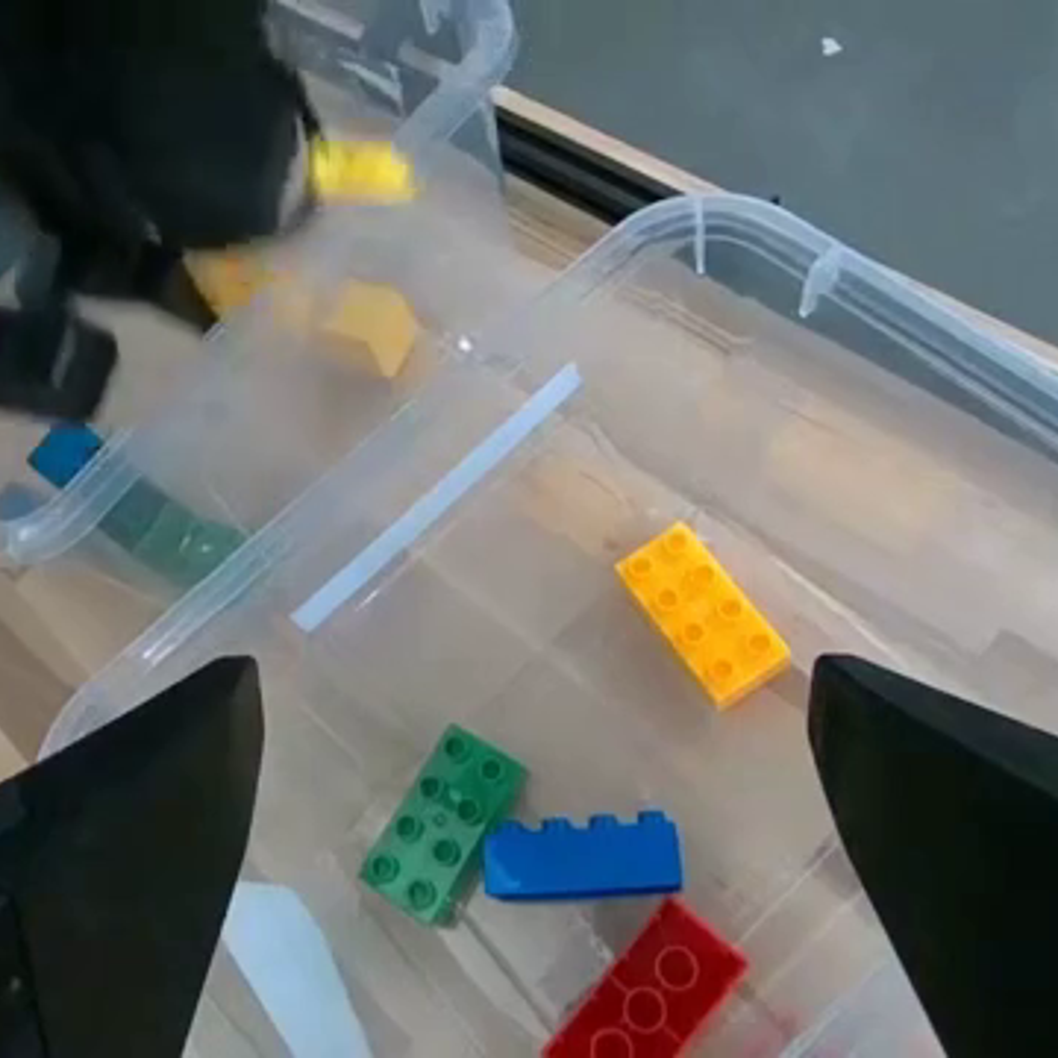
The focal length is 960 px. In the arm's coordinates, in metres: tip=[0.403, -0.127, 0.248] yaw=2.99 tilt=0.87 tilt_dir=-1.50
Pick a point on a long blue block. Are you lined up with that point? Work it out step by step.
Long blue block: pixel (609, 856)
Going straight down, the gripper lands at: (673, 903)
Error right in the picture ≈ -0.020 m
Error up in the picture ≈ 0.016 m
Picture right, in the arm's axes = (cos(yaw), sin(yaw)) = (cos(2.99), sin(2.99)) = (-0.989, 0.151)
Picture up, in the arm's axes = (-sin(yaw), cos(yaw)) = (-0.151, -0.989)
Move = error right · picture right + error up · picture up = -0.020 · (-0.989, 0.151) + 0.016 · (-0.151, -0.989) = (0.017, -0.019) m
Target = tip + move = (0.403, -0.127) + (0.017, -0.019) = (0.420, -0.146) m
Length of the move = √(0.017² + (-0.019)²) = 0.025 m
Lined up (within 0.02 m)? 0.025 ≥ 0.02, so no
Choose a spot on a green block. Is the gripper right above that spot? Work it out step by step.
Green block: pixel (459, 797)
Going straight down, the gripper lands at: (673, 903)
Error right in the picture ≈ -0.073 m
Error up in the picture ≈ 0.039 m
Picture right, in the arm's axes = (cos(yaw), sin(yaw)) = (cos(2.99), sin(2.99)) = (-0.989, 0.151)
Picture up, in the arm's axes = (-sin(yaw), cos(yaw)) = (-0.151, -0.989)
Move = error right · picture right + error up · picture up = -0.073 · (-0.989, 0.151) + 0.039 · (-0.151, -0.989) = (0.066, -0.050) m
Target = tip + move = (0.403, -0.127) + (0.066, -0.050) = (0.469, -0.177) m
Length of the move = √(0.066² + (-0.050)²) = 0.083 m
Lined up (within 0.02 m)? 0.083 ≥ 0.02, so no
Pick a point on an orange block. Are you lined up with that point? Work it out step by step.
Orange block: pixel (727, 645)
Going straight down, the gripper lands at: (673, 903)
Error right in the picture ≈ 0.028 m
Error up in the picture ≈ 0.088 m
Picture right, in the arm's axes = (cos(yaw), sin(yaw)) = (cos(2.99), sin(2.99)) = (-0.989, 0.151)
Picture up, in the arm's axes = (-sin(yaw), cos(yaw)) = (-0.151, -0.989)
Move = error right · picture right + error up · picture up = 0.028 · (-0.989, 0.151) + 0.088 · (-0.151, -0.989) = (-0.041, -0.083) m
Target = tip + move = (0.403, -0.127) + (-0.041, -0.083) = (0.362, -0.210) m
Length of the move = √((-0.041)² + (-0.083)²) = 0.093 m
Lined up (within 0.02 m)? 0.093 ≥ 0.02, so no
